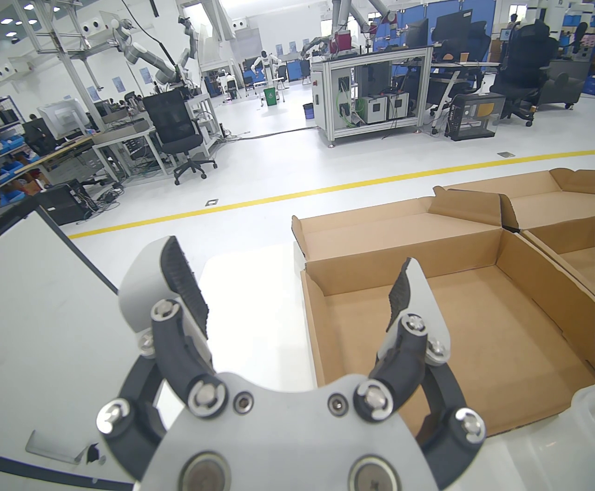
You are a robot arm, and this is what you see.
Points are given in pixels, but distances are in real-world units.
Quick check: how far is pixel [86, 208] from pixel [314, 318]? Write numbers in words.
Three hundred forty-four centimetres.

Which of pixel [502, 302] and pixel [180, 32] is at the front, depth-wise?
Pixel [502, 302].

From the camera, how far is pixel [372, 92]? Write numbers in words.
Two hundred eighty-four centimetres.

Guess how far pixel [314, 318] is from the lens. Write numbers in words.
Twenty-six centimetres.

